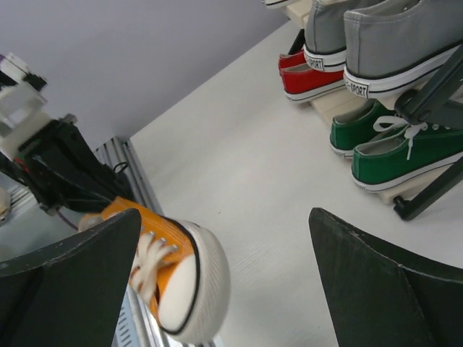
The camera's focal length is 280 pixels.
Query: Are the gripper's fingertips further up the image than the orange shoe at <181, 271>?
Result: yes
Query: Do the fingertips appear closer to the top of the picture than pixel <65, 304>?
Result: yes
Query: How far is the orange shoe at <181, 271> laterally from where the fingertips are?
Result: left: 0.036m
